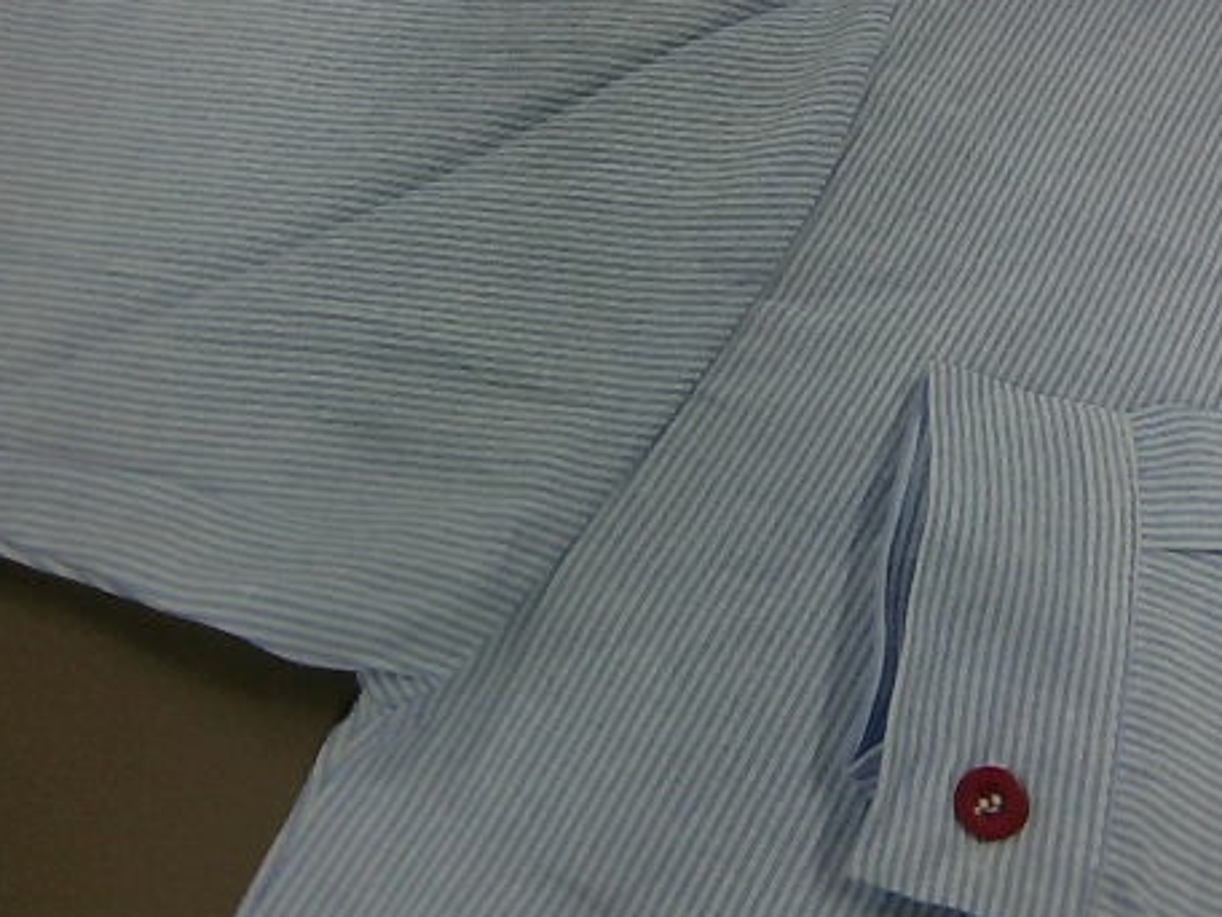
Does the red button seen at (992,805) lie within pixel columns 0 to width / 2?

No

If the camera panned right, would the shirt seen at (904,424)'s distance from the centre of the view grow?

No

